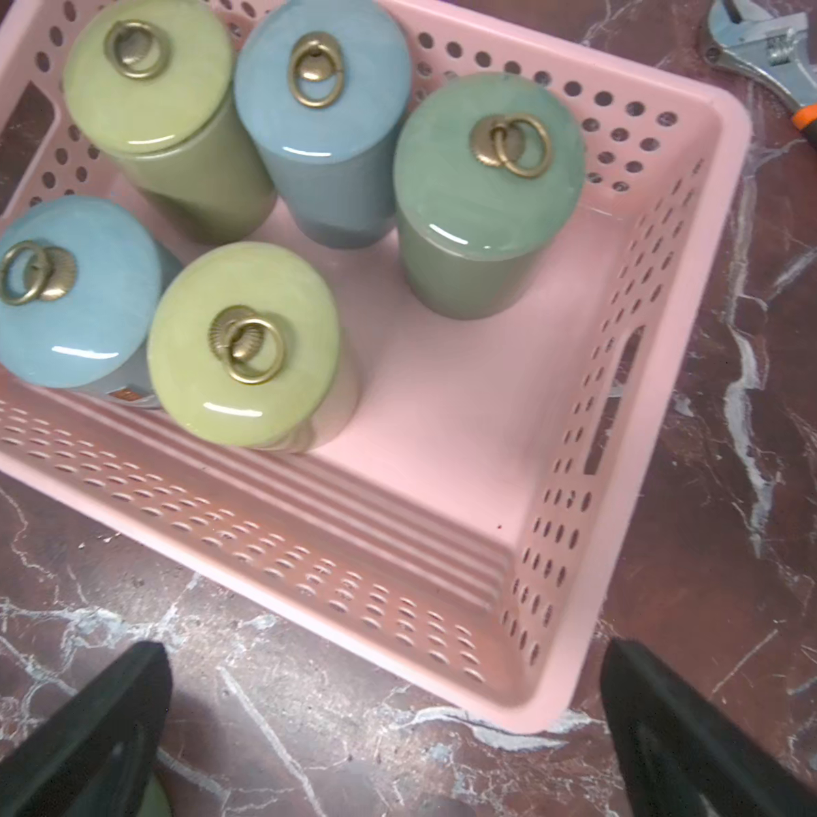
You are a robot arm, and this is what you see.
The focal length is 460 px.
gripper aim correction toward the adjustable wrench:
right 221 mm and up 144 mm
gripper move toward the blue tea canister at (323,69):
left 27 mm, up 118 mm and forward 167 mm
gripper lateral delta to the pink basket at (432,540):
right 26 mm
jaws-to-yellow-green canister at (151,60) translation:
left 102 mm, up 122 mm and forward 175 mm
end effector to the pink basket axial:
132 mm
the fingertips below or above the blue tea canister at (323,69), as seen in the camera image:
below
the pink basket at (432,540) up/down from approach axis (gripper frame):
down 88 mm
